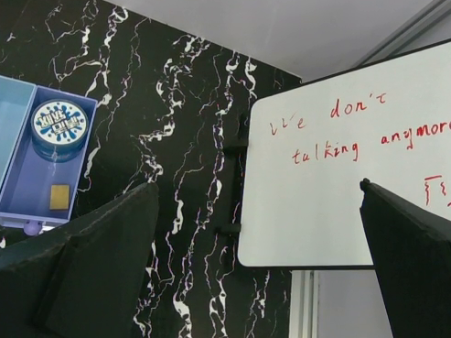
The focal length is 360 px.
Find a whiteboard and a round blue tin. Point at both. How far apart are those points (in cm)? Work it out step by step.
Whiteboard: pixel (443, 124), depth ≈ 44.4 cm
Round blue tin: pixel (59, 121), depth ≈ 44.7 cm
Gap across the image ≈ 48.1 cm
Depth gap = 44.7 - 44.4 = 0.3 cm
Straight-line distance = √(gap across the image² + depth gap²) = √(48.1² + 0.3²) = 48.1 cm
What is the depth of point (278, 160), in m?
0.569
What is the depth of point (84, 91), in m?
0.550
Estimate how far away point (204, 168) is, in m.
0.595
